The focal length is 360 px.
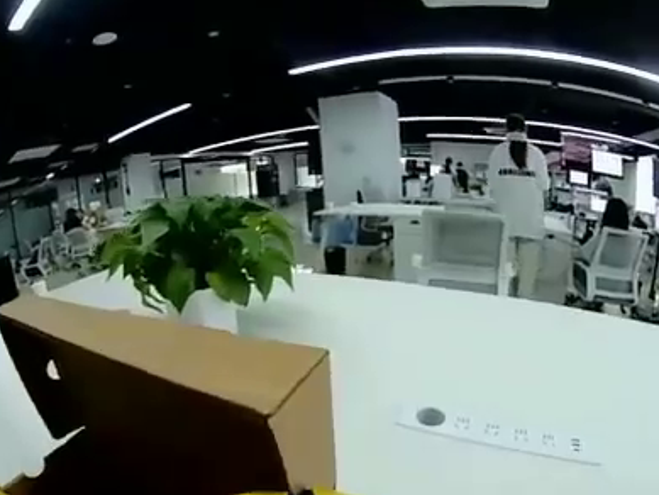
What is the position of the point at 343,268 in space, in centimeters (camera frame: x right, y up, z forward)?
(16.3, -25.4, 429.6)

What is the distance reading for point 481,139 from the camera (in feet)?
19.60

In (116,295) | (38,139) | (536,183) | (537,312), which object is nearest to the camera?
(537,312)

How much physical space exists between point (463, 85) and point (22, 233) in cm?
763.0

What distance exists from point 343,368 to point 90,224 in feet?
18.35

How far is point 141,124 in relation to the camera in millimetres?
5008

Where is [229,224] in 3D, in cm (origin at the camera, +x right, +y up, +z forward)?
(-17.6, 4.4, 62.2)

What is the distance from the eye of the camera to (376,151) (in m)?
5.41

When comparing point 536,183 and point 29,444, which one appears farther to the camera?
point 536,183

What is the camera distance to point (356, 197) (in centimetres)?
542.3

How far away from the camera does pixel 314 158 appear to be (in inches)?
230.20

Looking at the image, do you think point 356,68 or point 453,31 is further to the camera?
point 356,68

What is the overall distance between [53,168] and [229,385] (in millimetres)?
7100

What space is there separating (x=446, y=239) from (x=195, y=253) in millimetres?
1509

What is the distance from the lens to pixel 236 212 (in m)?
0.64

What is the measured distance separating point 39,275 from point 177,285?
4.99 metres

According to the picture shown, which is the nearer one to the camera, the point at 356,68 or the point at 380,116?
the point at 356,68

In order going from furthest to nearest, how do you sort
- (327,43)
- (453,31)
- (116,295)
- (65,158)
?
(65,158)
(327,43)
(453,31)
(116,295)

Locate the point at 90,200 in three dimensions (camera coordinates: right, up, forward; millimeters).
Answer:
(-4205, 1054, 5391)

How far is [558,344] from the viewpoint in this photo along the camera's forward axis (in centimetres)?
60.7

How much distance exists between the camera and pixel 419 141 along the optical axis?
20.742 feet

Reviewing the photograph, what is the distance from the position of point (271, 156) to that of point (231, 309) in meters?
5.50

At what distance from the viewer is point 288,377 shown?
3.78 inches
